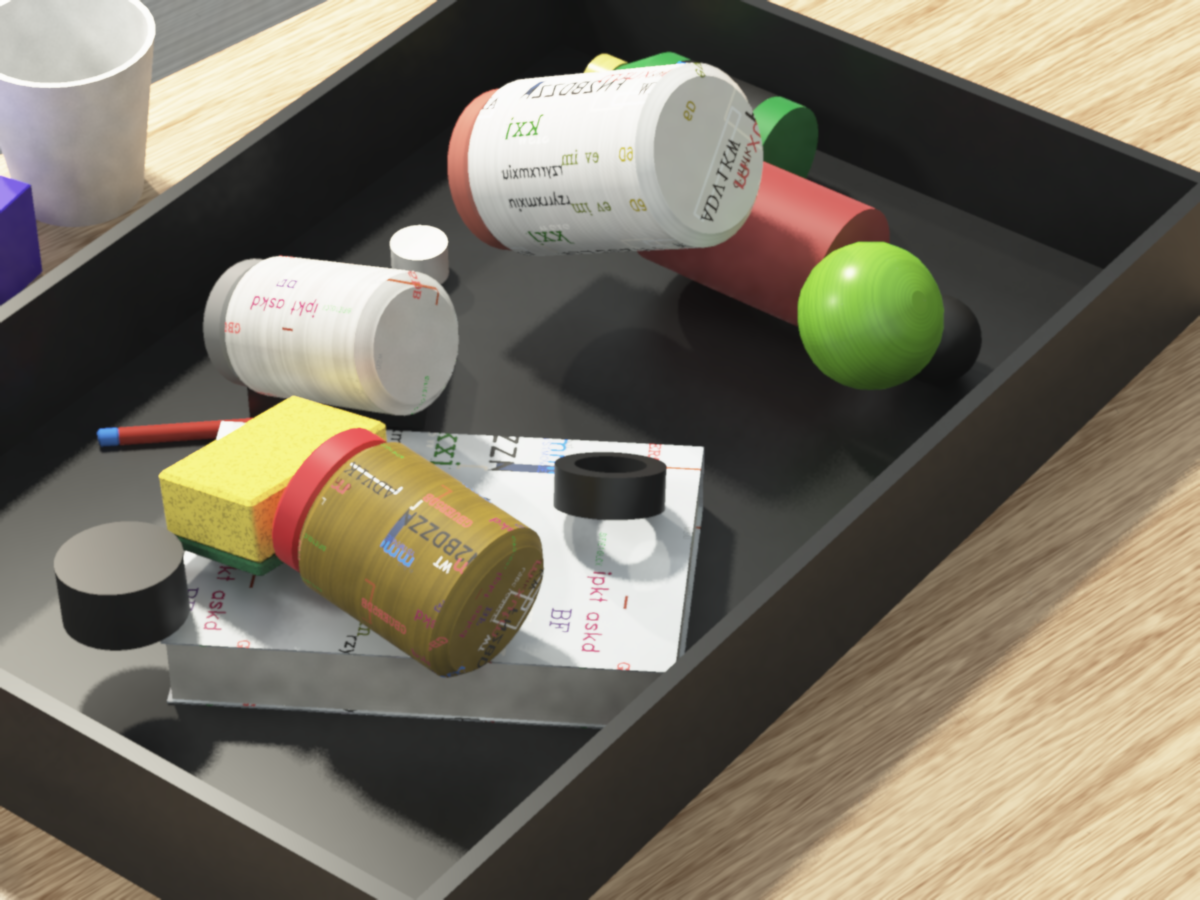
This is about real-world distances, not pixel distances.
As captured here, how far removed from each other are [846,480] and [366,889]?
0.391m

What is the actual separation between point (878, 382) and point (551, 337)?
181 millimetres

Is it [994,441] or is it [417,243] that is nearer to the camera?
[994,441]

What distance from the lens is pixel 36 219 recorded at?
198.7cm

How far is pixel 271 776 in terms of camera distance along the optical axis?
1.671 meters

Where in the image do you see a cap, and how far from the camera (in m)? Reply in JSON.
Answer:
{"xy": [122, 585], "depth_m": 1.663}

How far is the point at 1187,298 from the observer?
6.202 ft

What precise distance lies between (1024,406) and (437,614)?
0.320 metres

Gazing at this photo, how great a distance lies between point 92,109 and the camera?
1927 mm

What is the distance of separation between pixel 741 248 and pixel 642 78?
0.359 feet

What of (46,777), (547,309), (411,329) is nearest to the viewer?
(46,777)

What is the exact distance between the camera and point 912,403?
1858mm

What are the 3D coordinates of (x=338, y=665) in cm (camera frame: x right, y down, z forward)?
(-11.2, 9.2, 168.4)

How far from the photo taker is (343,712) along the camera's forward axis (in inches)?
66.91

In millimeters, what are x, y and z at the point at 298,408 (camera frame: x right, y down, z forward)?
(-133, -18, 1744)

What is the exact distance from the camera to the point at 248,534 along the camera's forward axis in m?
1.676

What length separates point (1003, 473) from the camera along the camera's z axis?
70.58 inches
